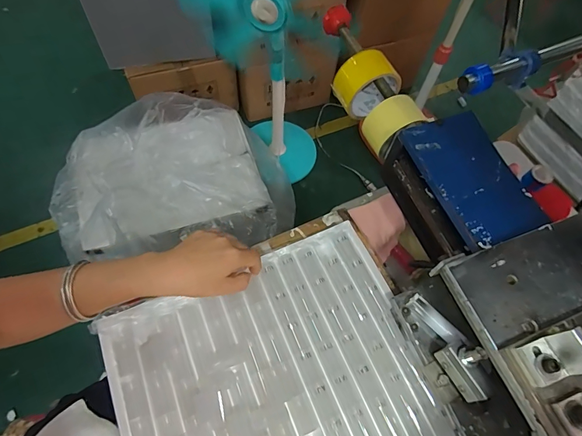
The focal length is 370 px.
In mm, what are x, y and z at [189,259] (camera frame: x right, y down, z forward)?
(-106, 43, 384)

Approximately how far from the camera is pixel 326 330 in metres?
0.44

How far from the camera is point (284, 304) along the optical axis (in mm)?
448

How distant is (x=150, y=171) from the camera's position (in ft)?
2.88

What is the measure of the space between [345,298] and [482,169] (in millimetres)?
218

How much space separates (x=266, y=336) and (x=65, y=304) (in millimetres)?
213

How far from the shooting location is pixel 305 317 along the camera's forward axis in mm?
443

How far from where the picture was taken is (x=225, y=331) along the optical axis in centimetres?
43.1

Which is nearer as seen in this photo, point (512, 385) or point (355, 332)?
point (512, 385)

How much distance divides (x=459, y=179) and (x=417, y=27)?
3.487 feet

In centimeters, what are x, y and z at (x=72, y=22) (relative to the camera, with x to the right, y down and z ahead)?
(-102.2, -91.3, 172.3)

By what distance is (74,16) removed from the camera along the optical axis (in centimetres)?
171.4

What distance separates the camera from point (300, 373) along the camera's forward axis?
0.41m

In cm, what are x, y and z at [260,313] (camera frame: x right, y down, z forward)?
(-3.6, 11.5, 44.3)

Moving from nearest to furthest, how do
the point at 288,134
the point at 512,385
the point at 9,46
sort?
the point at 512,385 → the point at 288,134 → the point at 9,46

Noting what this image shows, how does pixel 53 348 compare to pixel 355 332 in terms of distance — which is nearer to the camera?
pixel 355 332

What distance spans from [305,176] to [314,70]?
37.4cm

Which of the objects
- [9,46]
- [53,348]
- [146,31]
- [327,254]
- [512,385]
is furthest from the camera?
[9,46]

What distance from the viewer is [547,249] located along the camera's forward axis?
351mm

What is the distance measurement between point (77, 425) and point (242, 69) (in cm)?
108.9

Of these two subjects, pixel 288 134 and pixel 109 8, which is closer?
pixel 109 8

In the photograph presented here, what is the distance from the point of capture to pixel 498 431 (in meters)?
0.38

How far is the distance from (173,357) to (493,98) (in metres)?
1.64
